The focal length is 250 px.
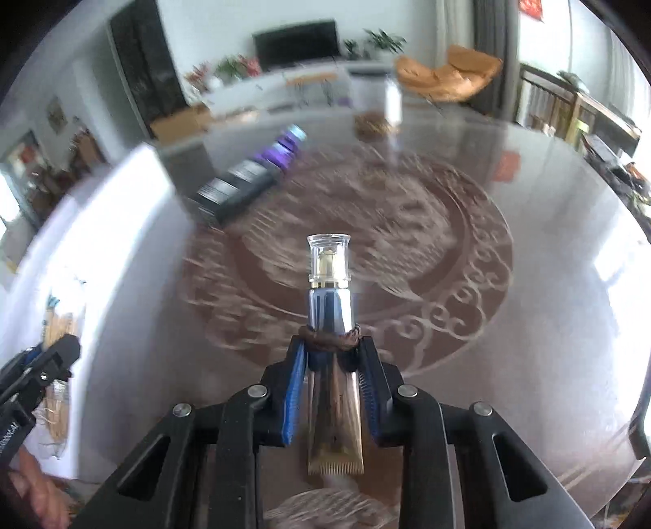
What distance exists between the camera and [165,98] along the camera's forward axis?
1.988 meters

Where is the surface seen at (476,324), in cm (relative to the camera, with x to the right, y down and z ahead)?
(11.3, 3.5, 16.8)

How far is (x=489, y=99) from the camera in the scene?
1.601 metres

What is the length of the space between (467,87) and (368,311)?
1992 millimetres

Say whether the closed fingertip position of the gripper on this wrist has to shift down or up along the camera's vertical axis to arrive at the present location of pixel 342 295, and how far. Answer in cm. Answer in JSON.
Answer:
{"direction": "up", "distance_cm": 3.0}

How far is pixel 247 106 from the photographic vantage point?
223.0 cm

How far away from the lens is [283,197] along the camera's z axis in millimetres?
284

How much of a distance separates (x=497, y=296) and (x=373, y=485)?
0.174 metres

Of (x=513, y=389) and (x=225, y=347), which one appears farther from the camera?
(x=225, y=347)

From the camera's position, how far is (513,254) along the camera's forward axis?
0.200 meters

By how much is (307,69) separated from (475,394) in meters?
2.888

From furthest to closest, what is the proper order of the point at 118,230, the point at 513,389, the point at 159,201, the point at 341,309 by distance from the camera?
the point at 159,201 > the point at 118,230 > the point at 513,389 > the point at 341,309

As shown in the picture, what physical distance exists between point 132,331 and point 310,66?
286.1 cm

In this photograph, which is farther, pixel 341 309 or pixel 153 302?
pixel 153 302

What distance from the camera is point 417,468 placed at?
46 millimetres

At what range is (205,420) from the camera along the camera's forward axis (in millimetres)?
67

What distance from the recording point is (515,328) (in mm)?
160

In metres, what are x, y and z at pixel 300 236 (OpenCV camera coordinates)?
(-0.029, -0.043, 0.243)

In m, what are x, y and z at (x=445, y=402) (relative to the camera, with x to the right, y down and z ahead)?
(0.077, 0.082, 0.140)

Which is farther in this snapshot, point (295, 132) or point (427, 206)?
point (295, 132)

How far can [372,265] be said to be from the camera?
0.212 metres

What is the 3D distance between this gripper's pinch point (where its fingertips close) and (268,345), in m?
0.071

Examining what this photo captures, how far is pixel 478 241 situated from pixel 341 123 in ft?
1.148

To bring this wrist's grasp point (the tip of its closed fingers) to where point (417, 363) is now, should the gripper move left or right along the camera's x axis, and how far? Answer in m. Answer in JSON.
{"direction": "right", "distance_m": 0.059}

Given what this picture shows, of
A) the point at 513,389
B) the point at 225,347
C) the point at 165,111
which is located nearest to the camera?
the point at 513,389

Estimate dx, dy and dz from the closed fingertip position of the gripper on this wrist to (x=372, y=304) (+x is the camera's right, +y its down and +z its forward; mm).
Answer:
(32, -17, 61)
